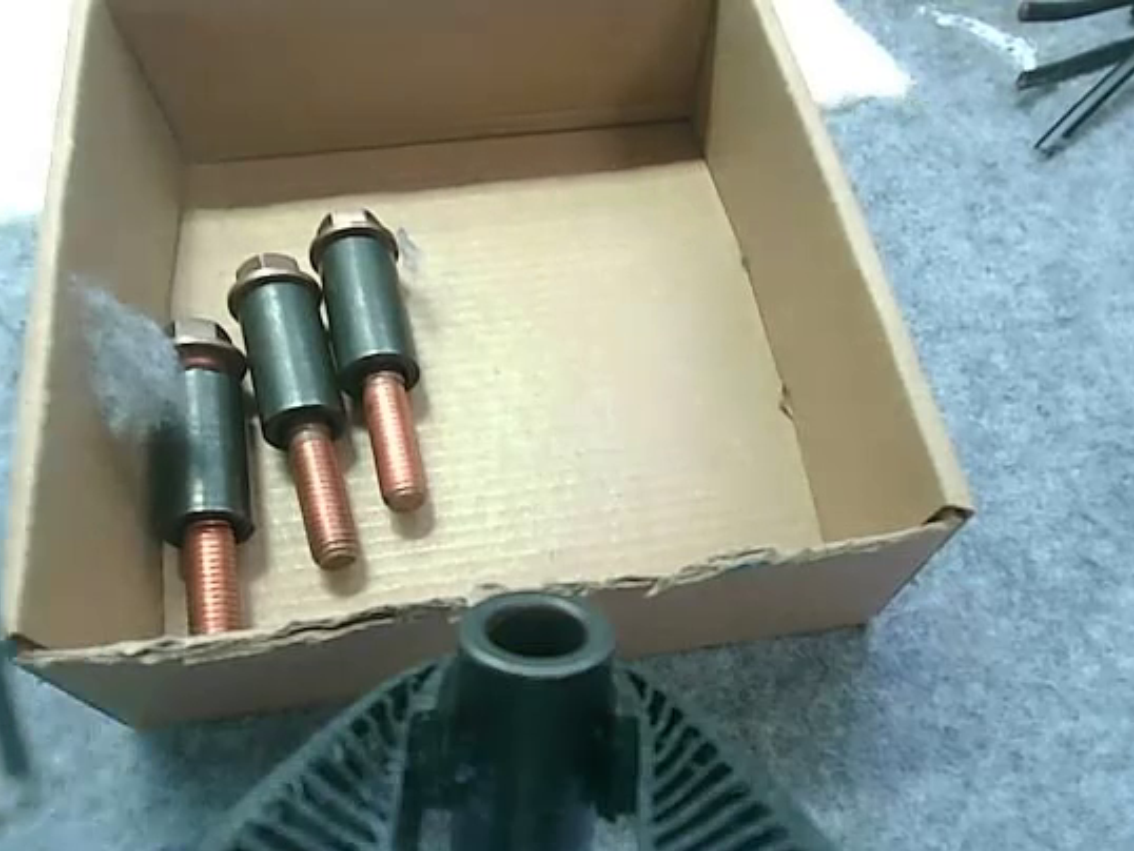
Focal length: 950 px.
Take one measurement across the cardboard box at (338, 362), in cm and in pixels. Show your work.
True span ~ 15.4 cm
Opposite edges: (26, 362), (915, 362)
Apparent span = 915 - 26 = 889 px
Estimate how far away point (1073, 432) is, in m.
0.227
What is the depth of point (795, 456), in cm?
21.8
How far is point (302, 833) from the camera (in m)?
0.091
